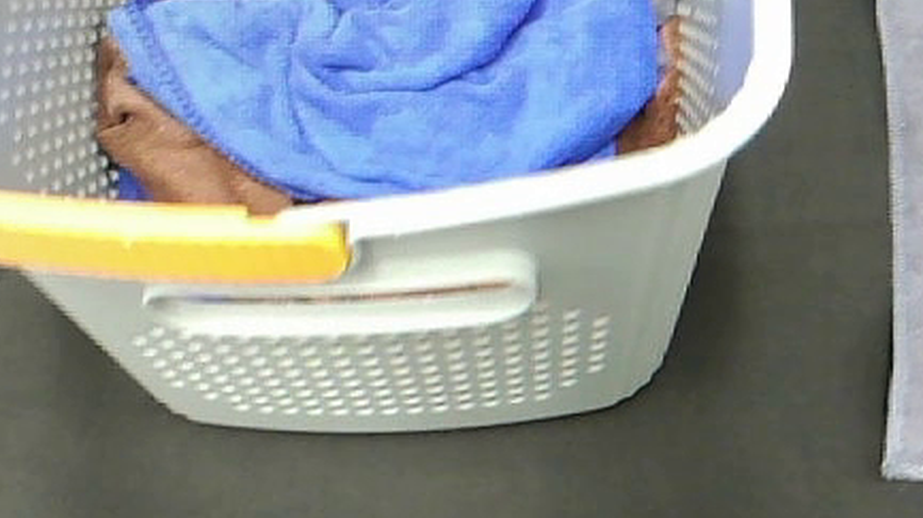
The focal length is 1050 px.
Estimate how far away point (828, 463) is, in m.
0.429
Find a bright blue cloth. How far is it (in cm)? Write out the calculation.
Pixel: (408, 56)
Endpoints: (131, 72), (657, 72)
Size in the image = 657 - 131 = 526 px
Actual size ~ 21.3 cm
Distance from the camera = focal length * actual size / size in the image = 1050 * 21.3 / 526 = 42.5 cm
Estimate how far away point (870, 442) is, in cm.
43.0
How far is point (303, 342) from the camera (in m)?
0.357
